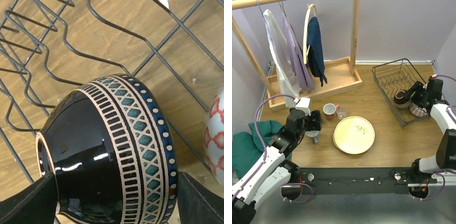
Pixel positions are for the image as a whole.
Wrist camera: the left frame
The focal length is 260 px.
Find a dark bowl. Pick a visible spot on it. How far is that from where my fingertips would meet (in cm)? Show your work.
Where the fingertips would meet: at (117, 178), depth: about 14.9 cm
Dark bowl: at (107, 176), depth: about 13.6 cm
Ahead = object depth - fingertip depth = 13.6 - 14.9 = -1.3 cm
Right of the fingertips: about -0.5 cm
Down from the fingertips: about -0.3 cm
Straight-line distance = sqrt(ahead^2 + right^2 + down^2) = sqrt((-1.3)^2 + (-0.5)^2 + (-0.3)^2) = 1.4 cm
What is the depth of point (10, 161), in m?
0.359
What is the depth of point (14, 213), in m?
0.089
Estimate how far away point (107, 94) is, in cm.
14.7
